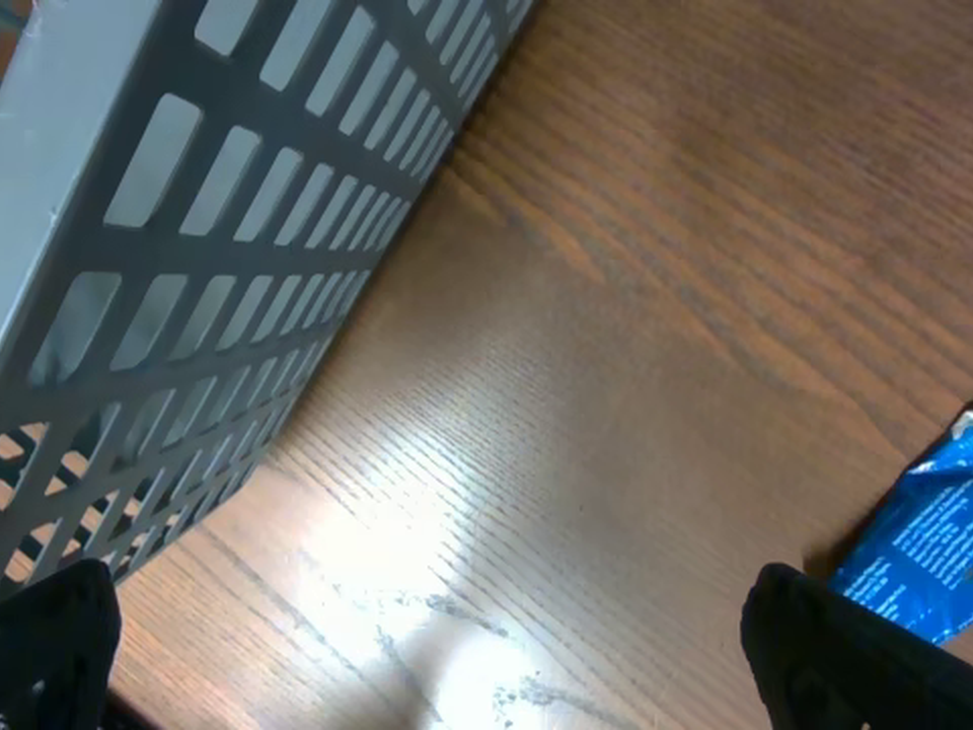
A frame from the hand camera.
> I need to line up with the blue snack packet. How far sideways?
Right by 229 mm.
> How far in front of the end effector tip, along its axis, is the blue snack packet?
145 mm.
